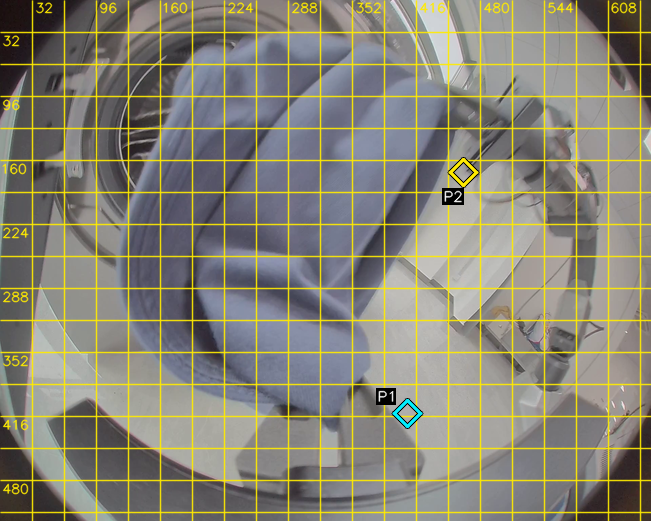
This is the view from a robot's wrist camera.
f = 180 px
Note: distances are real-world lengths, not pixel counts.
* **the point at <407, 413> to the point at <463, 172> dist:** 2484 millimeters.
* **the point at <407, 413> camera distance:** 477 millimeters.
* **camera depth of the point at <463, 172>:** 1696 millimeters.
